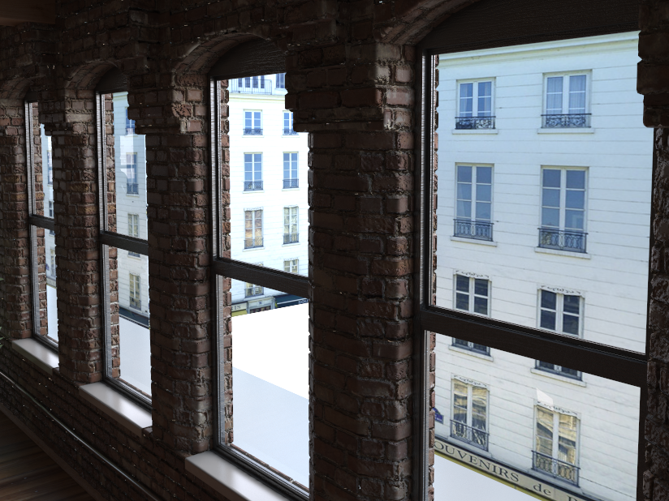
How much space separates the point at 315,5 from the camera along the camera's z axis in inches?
96.6

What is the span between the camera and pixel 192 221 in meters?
3.74

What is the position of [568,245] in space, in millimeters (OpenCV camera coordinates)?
(724, -17, 2223)

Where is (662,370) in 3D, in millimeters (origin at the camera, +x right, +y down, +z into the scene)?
(855, 311, 1893)

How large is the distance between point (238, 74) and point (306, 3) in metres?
1.08

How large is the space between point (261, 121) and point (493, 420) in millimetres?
1749

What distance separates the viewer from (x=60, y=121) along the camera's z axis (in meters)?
4.74

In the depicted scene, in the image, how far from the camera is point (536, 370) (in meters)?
2.34

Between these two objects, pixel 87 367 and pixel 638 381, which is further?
pixel 87 367

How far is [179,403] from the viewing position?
392 centimetres

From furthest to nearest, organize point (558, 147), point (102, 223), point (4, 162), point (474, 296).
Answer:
point (4, 162) → point (102, 223) → point (474, 296) → point (558, 147)

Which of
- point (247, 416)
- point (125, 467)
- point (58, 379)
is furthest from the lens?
point (58, 379)

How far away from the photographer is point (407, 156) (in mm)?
2613

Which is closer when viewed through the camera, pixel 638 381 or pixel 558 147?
pixel 638 381

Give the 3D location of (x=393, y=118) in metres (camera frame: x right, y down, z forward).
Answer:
(0.21, -0.47, 2.53)

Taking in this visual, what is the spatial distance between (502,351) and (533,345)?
0.14 metres

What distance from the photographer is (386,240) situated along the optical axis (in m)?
2.64

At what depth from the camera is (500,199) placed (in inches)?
94.5

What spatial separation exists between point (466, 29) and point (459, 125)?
0.33 metres

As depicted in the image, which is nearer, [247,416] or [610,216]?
[610,216]

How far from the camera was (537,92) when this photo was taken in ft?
7.37

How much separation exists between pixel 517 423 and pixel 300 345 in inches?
46.0

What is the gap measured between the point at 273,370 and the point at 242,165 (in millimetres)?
1009
